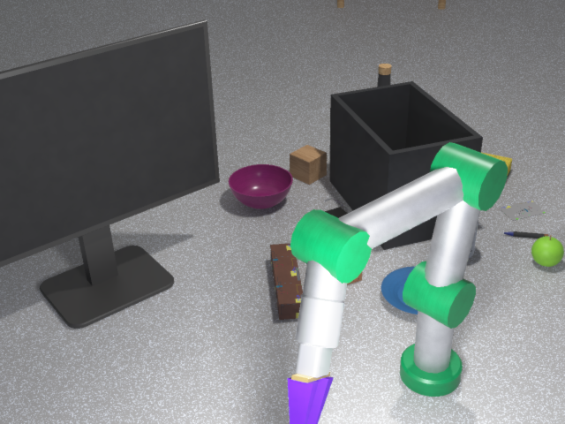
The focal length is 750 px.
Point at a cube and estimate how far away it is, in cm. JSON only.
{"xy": [308, 164], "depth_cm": 173.5}
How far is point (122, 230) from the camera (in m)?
1.622
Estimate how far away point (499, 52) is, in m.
2.449
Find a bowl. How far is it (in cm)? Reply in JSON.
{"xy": [260, 185], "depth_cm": 174.1}
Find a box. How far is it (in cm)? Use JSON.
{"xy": [286, 281], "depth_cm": 139.7}
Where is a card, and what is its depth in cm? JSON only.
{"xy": [522, 210], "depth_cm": 164.8}
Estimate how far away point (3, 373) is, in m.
1.264
